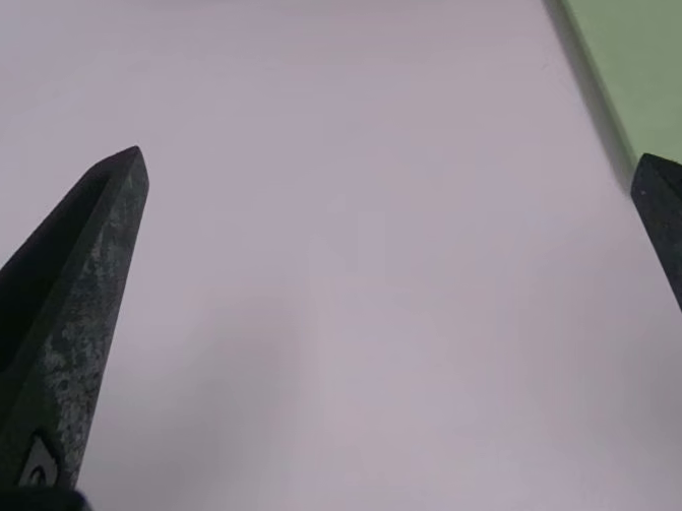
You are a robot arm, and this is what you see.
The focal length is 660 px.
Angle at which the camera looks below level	68 deg
